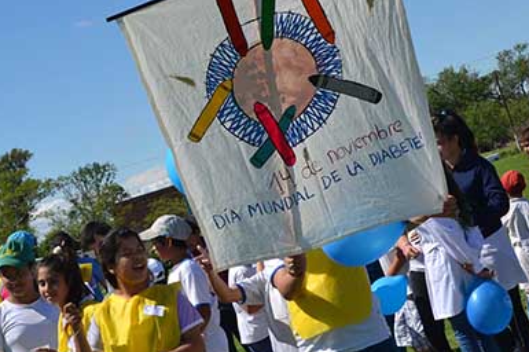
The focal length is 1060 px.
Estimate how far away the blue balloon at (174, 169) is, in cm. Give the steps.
Endpoints: (167, 150), (182, 194)
True size: about 28.8 cm
Apparent size = sqrt((182 - 167)^2 + (194 - 150)^2) = 46 px
Depth = focal length * true size / apparent size = 1060 * 28.8 / 46 = 663.7 cm
